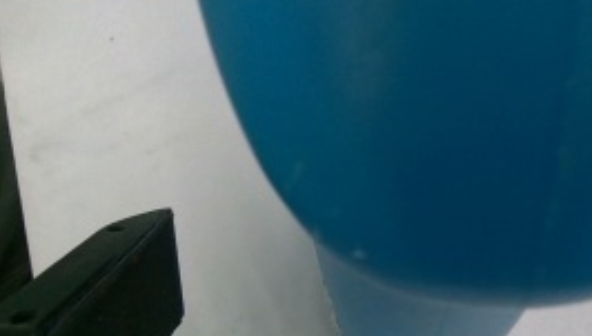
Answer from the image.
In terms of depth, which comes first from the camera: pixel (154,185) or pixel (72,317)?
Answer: pixel (72,317)
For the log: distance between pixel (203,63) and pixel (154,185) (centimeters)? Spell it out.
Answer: six centimetres
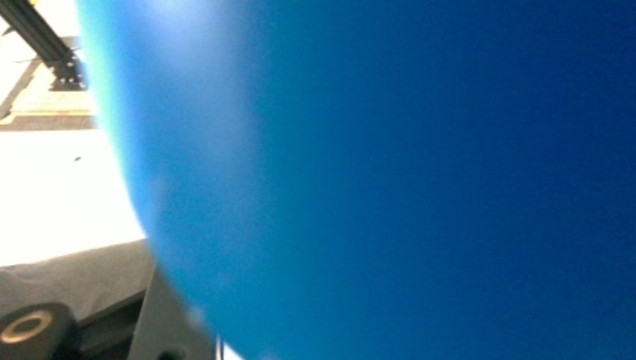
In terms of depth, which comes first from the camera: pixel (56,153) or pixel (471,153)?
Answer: pixel (471,153)
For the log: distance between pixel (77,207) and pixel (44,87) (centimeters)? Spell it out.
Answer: fifty-four centimetres
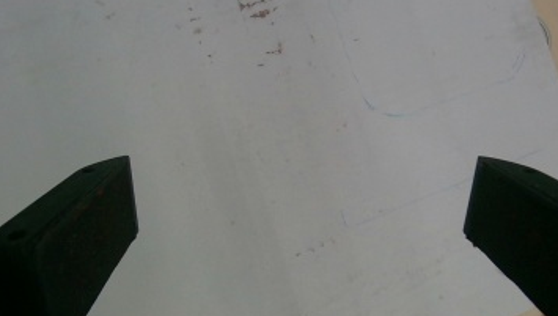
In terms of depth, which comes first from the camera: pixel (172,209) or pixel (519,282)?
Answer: pixel (519,282)
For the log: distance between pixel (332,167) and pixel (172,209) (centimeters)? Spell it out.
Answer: thirteen centimetres
